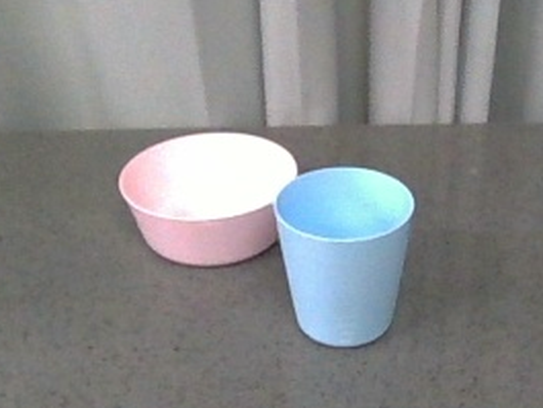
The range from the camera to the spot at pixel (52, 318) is 503 mm.
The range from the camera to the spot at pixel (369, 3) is 677 mm.
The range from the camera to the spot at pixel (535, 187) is 615 mm.
